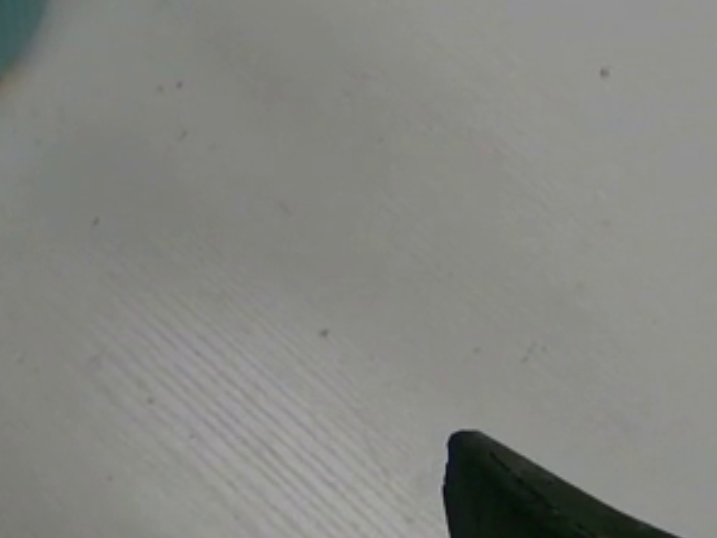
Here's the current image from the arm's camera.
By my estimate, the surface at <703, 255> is 0.38 metres from the camera.
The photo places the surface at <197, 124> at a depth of 0.34 metres.
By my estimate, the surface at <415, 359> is 0.34 metres from the camera.
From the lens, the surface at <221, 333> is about 0.32 metres away.
